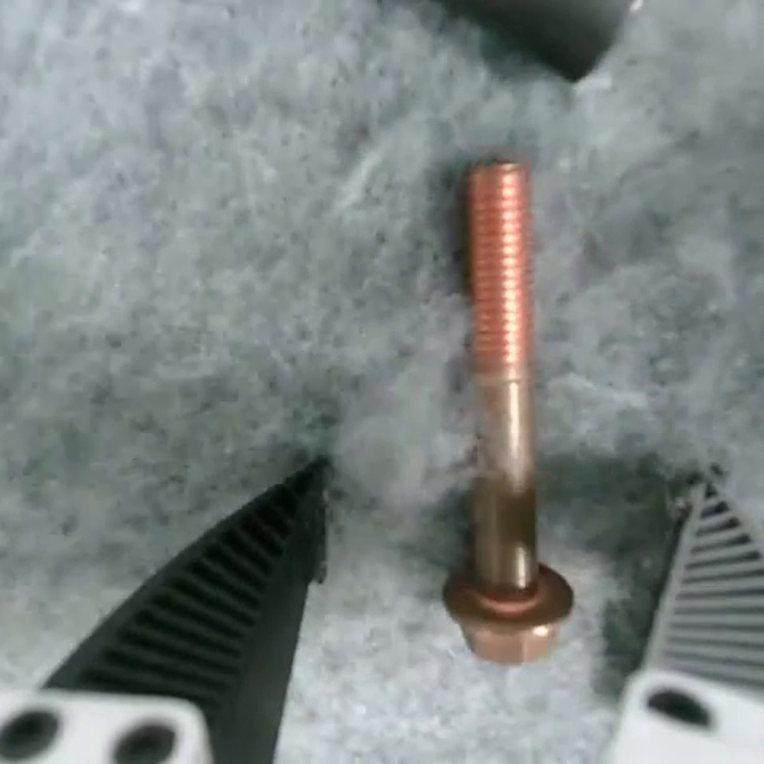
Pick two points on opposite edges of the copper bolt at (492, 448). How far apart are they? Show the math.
True span: about 6.7 cm
Edges: (468, 212), (514, 663)
Span in the image = sqrt((514 - 468)^2 + (663 - 212)^2) = 453 px
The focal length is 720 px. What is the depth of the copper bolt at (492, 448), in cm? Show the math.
Distance from the camera = focal length * true span / span in the image = 720 * 6.7 / 453 = 10.6 cm
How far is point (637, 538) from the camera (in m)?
0.116
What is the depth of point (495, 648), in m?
0.109
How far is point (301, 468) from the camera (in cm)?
11.4
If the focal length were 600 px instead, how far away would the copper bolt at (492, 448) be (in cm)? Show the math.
Distance from the camera = focal length * true span / span in the image = 600 * 6.7 / 453 = 8.9 cm
